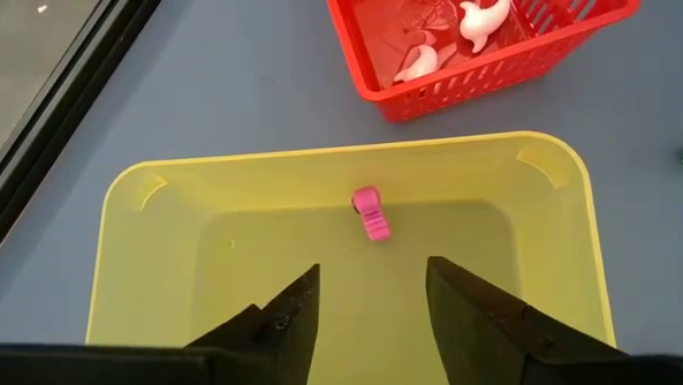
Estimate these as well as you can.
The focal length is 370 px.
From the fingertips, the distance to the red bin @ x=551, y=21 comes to 7 inches.
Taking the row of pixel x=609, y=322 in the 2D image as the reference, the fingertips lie above it.
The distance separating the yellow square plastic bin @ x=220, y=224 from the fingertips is 5 inches.
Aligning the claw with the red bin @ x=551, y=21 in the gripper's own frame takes 4 inches to the right and 3 inches up.
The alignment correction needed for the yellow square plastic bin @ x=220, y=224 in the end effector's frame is 3 inches to the left and 1 inch down.
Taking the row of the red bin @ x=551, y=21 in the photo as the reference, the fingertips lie below it.
